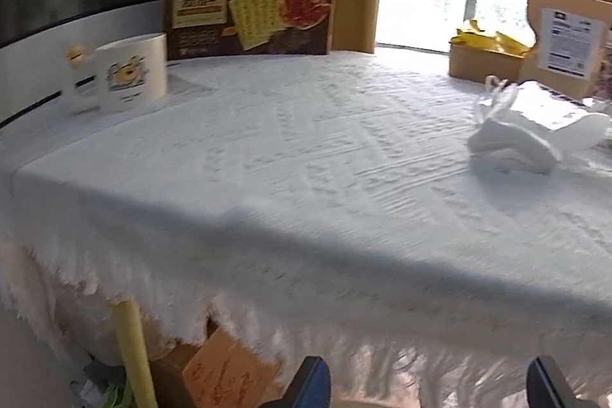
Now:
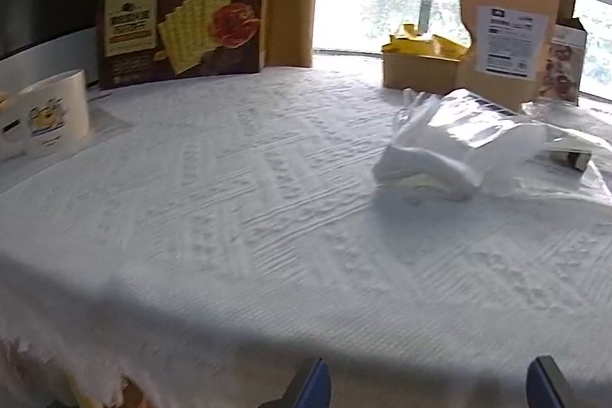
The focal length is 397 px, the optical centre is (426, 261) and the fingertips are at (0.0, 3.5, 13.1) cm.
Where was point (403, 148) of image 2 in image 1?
[500, 122]
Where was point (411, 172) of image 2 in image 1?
[501, 145]
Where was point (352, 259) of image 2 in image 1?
[463, 208]
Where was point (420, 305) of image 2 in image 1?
[527, 245]
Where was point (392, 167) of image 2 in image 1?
[488, 138]
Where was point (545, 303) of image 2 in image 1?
out of view
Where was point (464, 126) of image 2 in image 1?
[544, 111]
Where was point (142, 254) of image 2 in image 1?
[262, 191]
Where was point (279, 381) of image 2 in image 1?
[405, 302]
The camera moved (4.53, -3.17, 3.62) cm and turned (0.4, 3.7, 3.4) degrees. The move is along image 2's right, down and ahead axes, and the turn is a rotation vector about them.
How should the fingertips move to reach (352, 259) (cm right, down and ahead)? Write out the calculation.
Match in image 1: (463, 208)
Lens distortion: small
Without the rotation = (463, 208) rotated by (-0.4, -3.7, -3.4) degrees = (434, 210)
Shift in x = 434 - 352 = 82 px
Pixels from centre = 434 - 426 = 8 px
Depth = (focal length * move right - pixels from centre * move ahead) / shift = (397 * 4.53 - 8 * 3.62) / 82 = (1798.41 - 28.96) / 82 = 1769.45 / 82 = 21.6 cm
Right of the camera = (x - centre x) * depth / focal length = (352 - 426) * 21.6 / 397 = -4.0 cm
Down from the camera = (y - centre y) * depth / focal length = (259 - 261) * 21.6 / 397 = -0.1 cm
From the fingertips = (right, down, depth) - fingertips = (-4.0, -0.1, 21.6) - (0.0, 3.5, 13.1) = (-4.0, -3.6, 8.5) cm
Would the fingertips close on that exact spot? no
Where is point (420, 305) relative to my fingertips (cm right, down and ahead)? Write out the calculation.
Match in image 1: (527, 245)
Lens distortion: small
Without the rotation = (527, 245) rotated by (-0.4, -3.7, -3.4) degrees = (499, 243)
Shift in x = 499 - 420 = 79 px
Pixels from centre = 499 - 426 = 73 px
Depth = (focal length * move right - pixels from centre * move ahead) / shift = (397 * 4.53 - 73 * 3.62) / 79 = (1798.41 - 264.26) / 79 = 1534.15 / 79 = 19.4 cm
Right of the camera = (x - centre x) * depth / focal length = (420 - 426) * 19.4 / 397 = -0.3 cm
Down from the camera = (y - centre y) * depth / focal length = (305 - 261) * 19.4 / 397 = 2.2 cm
From the fingertips = (right, down, depth) - fingertips = (-0.3, 2.2, 19.4) - (0.0, 3.5, 13.1) = (-0.3, -1.3, 6.3) cm
Would the fingertips close on that exact spot? no
